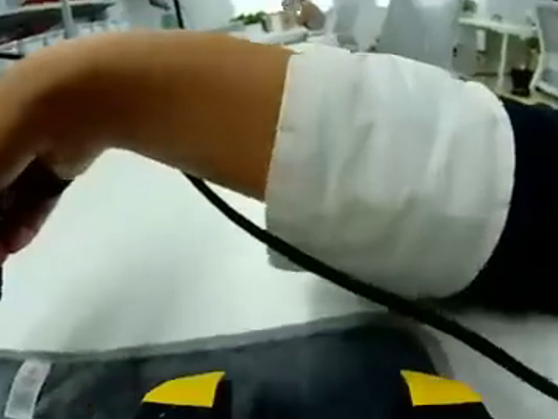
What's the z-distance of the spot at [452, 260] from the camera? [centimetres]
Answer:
11.7 centimetres
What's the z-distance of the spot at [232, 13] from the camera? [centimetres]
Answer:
457.0 centimetres
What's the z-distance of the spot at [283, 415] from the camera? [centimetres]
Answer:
12.4 centimetres
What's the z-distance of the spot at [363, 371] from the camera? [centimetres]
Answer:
13.6 centimetres
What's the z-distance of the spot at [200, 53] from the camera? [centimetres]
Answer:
11.5 centimetres
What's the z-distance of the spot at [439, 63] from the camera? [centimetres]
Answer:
69.4 centimetres
